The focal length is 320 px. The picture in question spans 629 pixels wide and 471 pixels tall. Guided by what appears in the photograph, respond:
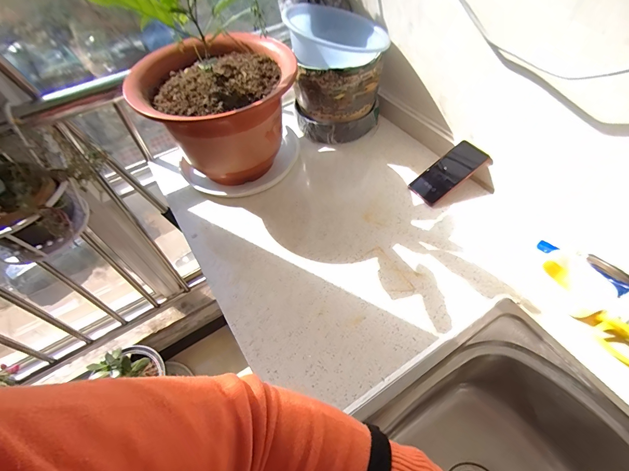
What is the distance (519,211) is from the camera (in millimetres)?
652

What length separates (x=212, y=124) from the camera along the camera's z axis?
21.18 inches

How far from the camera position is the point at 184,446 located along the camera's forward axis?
0.209 meters

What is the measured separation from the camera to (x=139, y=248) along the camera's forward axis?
3.522 ft

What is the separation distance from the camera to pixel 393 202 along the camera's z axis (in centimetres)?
67.8

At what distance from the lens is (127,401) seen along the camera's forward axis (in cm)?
20.5

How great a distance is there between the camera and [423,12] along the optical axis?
0.648 meters

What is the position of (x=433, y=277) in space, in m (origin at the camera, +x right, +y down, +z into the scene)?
(0.213, 0.076, 0.572)

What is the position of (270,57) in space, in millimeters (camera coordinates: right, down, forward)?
(-90, -364, 651)

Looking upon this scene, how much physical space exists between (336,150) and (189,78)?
35.7cm

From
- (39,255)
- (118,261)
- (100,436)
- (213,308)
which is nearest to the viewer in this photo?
(100,436)

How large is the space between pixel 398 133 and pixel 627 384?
0.640 meters

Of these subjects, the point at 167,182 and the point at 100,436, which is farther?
the point at 167,182

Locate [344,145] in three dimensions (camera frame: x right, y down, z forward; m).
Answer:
(0.075, -0.226, 0.798)

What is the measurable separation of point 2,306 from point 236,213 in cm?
78.1

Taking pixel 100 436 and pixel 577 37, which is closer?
pixel 100 436

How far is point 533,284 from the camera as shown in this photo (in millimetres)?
552

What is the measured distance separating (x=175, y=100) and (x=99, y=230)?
1.957 feet

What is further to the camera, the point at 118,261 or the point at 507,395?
the point at 118,261

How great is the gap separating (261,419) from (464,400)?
1.570 ft

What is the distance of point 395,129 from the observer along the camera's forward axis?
82.4cm

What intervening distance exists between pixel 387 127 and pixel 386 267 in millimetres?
423

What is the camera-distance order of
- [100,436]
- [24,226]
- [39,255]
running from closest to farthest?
[100,436]
[24,226]
[39,255]
